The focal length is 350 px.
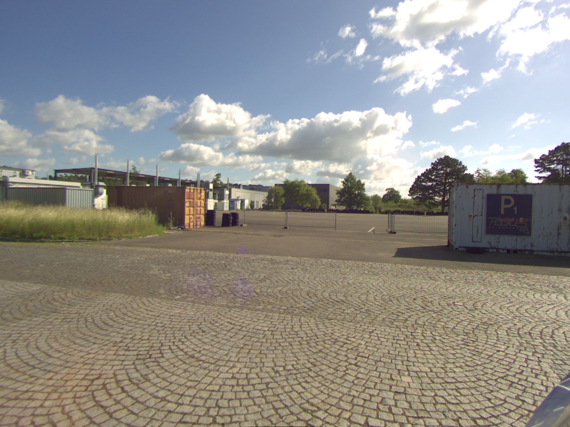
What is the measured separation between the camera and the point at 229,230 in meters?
20.5

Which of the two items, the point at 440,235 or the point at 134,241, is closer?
the point at 134,241

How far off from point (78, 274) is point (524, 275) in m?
10.5

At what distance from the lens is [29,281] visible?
672cm

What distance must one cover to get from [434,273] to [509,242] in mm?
6455

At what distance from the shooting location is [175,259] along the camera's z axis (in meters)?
10.1

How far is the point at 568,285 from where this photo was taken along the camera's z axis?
762 cm

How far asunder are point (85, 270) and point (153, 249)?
15.7ft

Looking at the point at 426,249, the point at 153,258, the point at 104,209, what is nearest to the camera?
the point at 153,258

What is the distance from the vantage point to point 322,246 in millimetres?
13865

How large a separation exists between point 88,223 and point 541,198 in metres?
18.7

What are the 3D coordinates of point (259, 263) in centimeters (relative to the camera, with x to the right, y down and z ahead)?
(-69, 130, 956)

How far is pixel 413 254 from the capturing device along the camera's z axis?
12.0 metres

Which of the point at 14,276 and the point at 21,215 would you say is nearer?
the point at 14,276

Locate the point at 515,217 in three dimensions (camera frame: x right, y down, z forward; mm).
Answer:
(8526, 131, 13142)

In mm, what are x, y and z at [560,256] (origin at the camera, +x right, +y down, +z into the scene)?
(9397, 1394, 12117)

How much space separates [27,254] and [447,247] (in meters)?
14.7

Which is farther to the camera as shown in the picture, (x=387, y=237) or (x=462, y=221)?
(x=387, y=237)

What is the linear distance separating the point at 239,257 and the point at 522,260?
8758 millimetres

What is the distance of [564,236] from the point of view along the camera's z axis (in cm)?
1268

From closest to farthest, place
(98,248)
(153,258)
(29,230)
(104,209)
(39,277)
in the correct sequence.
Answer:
(39,277)
(153,258)
(98,248)
(29,230)
(104,209)

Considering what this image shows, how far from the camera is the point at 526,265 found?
33.3 ft

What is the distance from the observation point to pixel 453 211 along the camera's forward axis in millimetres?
15063
